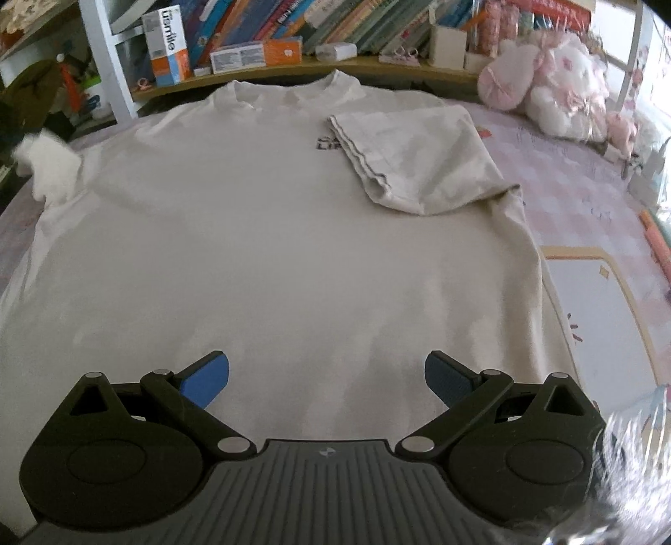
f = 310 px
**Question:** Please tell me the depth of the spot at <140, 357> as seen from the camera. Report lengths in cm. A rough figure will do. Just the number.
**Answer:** 16

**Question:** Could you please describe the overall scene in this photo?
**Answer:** A cream T-shirt is spread out on a table with a pink and white checked covering, with one sleeve folded inward. Behind it is a shelf with a row of books and some small boxes, and a white and pink plush toy sits to the right. The black gripper reaches in from the bottom of the view.

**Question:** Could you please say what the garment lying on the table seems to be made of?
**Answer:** It seems to be made of soft woven or knitted fabric, perhaps cotton.

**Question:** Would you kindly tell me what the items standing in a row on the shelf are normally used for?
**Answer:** Reading

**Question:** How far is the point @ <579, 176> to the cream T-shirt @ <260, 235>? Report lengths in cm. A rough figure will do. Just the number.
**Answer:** 37

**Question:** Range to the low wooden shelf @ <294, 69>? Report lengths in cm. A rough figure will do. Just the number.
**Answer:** 39

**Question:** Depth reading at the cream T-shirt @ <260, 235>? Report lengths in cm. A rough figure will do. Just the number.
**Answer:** 22

